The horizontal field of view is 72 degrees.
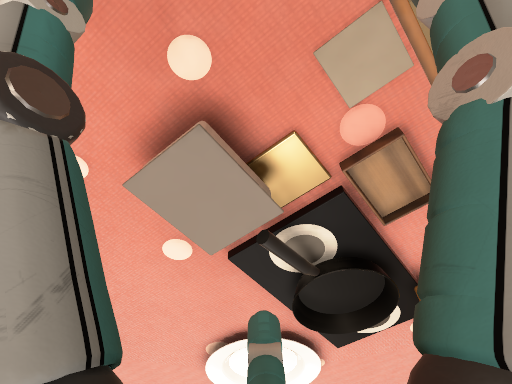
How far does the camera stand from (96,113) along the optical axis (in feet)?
1.439

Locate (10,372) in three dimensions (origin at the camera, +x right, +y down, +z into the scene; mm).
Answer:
(-26, 19, 37)

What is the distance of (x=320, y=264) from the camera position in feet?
1.884

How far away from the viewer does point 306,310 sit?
0.643 m

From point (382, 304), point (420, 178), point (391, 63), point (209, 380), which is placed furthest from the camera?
point (209, 380)

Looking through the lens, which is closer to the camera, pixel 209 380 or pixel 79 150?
pixel 79 150

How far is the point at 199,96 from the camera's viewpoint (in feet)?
1.405

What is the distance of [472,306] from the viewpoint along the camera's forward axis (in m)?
0.041

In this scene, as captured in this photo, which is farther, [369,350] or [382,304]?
[369,350]

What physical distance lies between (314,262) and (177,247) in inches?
9.02

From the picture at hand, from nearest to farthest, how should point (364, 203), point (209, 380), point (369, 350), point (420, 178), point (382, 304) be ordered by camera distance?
point (420, 178)
point (364, 203)
point (382, 304)
point (369, 350)
point (209, 380)

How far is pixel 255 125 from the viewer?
1.485 ft

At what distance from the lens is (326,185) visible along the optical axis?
51.2 cm

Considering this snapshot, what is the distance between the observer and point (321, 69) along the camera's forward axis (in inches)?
16.20

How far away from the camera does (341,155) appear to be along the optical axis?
0.482 metres

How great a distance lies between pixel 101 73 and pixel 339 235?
0.399 metres

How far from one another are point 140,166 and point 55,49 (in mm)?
434

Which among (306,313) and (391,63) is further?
(306,313)

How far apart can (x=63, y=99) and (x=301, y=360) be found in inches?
32.72

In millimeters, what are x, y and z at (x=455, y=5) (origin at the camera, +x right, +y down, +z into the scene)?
(41, -38, 71)

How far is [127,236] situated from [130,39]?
0.307 metres

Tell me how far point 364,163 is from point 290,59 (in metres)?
0.177

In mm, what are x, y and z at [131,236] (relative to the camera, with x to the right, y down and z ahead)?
(-201, 72, 565)
